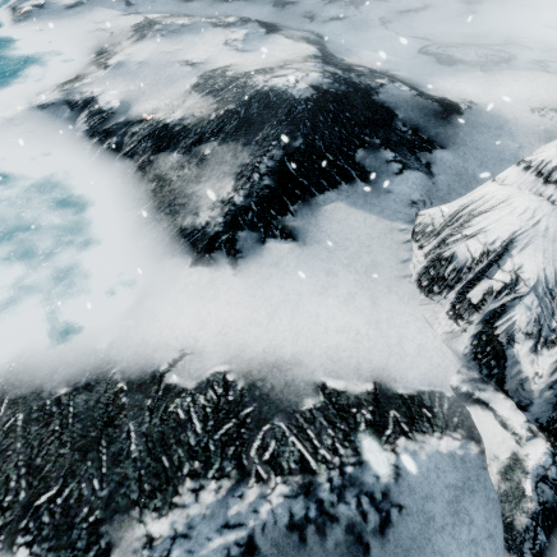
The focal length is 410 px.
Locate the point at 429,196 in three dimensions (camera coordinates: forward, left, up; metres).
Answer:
(4.88, -1.70, 0.97)

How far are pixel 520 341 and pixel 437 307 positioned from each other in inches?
27.0

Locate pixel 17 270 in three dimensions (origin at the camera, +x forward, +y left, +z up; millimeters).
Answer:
(4435, 3057, 97)

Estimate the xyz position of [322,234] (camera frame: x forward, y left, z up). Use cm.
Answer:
(455, -46, 50)

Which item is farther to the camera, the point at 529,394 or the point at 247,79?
the point at 247,79

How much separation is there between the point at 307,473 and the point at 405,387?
110 cm

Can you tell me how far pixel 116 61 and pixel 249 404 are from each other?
700cm

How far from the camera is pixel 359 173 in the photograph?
195 inches

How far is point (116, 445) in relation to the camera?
2.91 meters

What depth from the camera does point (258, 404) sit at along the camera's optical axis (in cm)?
329

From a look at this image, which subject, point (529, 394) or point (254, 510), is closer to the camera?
point (254, 510)

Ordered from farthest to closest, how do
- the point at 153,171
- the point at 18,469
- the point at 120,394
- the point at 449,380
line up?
the point at 153,171 → the point at 449,380 → the point at 120,394 → the point at 18,469

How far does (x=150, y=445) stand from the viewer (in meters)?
2.91

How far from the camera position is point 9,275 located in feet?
14.4

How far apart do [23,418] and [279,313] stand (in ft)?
7.50

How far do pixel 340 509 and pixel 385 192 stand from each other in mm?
3326

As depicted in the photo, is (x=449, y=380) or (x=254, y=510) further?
(x=449, y=380)

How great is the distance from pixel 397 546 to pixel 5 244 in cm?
495

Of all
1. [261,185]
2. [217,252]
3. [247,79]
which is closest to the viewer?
[217,252]

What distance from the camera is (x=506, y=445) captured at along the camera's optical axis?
3.24 meters

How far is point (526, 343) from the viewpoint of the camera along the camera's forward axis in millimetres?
3422

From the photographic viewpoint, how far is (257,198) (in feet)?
15.2

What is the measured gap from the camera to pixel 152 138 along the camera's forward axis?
5492mm
